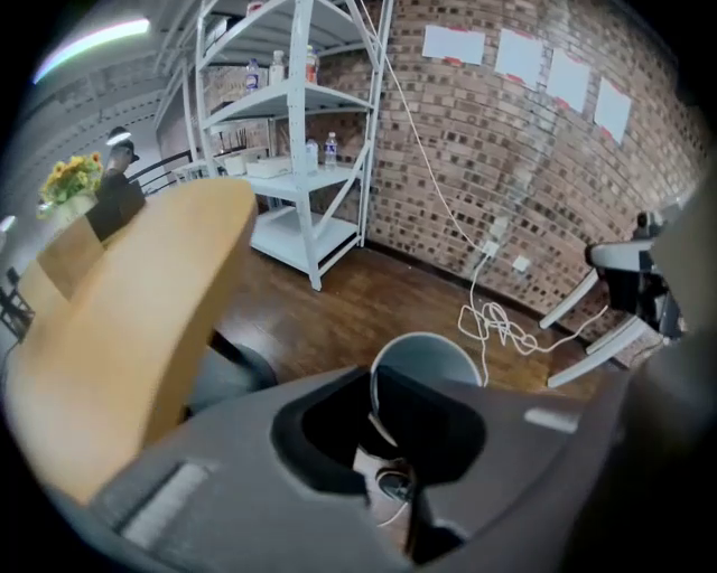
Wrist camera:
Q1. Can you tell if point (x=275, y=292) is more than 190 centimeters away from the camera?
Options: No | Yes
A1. No

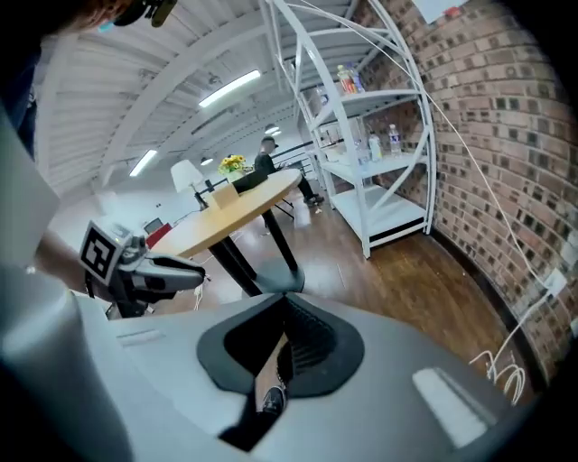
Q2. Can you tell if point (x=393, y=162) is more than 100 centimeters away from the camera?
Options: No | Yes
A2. No

